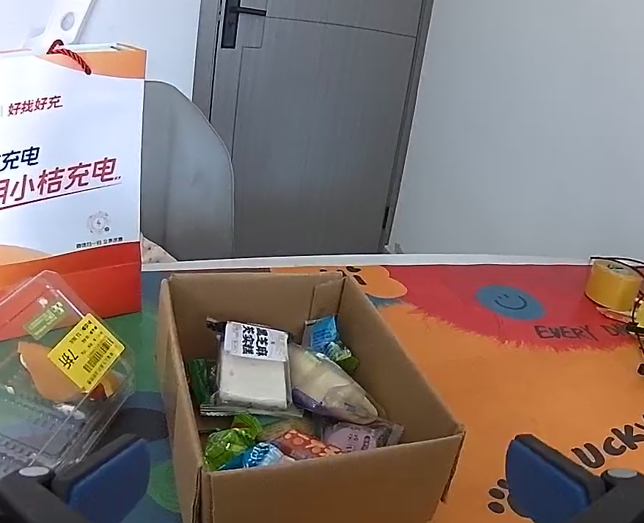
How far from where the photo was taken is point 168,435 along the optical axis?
15.45 inches

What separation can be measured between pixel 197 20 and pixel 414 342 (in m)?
1.636

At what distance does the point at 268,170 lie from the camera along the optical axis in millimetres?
2121

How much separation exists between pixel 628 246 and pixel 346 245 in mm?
1394

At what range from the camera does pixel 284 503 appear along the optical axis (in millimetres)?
267

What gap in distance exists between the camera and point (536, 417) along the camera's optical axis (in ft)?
1.540

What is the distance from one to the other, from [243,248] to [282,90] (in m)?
0.662

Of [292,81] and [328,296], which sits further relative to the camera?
[292,81]

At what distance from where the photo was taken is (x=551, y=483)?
0.107 meters

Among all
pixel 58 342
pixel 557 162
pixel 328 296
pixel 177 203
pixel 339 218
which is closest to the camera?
pixel 58 342

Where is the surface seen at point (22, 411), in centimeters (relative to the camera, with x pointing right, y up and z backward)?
(-21.8, -10.4, -34.2)

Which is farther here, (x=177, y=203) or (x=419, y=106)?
(x=419, y=106)

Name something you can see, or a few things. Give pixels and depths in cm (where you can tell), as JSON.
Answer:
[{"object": "clear plastic box", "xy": [28, 398]}, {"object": "open cardboard box", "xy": [328, 501], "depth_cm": 27.7}, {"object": "counter", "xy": [483, 376], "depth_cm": 52.2}]

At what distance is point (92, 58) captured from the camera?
416 mm

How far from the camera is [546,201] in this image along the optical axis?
142.2 centimetres

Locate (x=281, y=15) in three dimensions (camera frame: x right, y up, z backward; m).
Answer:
(-0.150, 0.909, -1.864)

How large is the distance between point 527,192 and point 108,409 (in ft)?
4.547

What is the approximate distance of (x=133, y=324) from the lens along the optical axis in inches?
20.74
